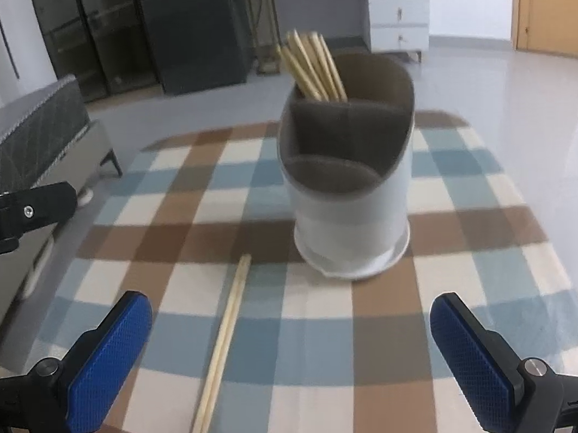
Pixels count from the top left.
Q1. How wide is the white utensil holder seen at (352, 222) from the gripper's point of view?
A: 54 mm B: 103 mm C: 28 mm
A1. B: 103 mm

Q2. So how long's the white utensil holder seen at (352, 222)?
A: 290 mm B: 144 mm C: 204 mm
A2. C: 204 mm

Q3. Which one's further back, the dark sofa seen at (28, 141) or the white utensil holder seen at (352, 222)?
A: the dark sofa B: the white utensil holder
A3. A: the dark sofa

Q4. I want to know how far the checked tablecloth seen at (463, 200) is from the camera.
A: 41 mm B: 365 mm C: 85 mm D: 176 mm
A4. B: 365 mm

